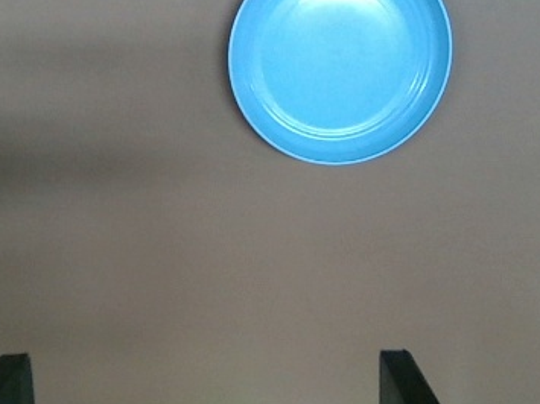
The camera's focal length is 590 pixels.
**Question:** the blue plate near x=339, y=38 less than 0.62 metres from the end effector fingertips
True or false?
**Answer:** True.

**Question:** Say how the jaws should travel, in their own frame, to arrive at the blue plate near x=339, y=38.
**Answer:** Right by 0.099 metres, then up by 0.114 metres, then forward by 0.383 metres.

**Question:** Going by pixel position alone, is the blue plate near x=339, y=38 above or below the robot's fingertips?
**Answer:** Above.

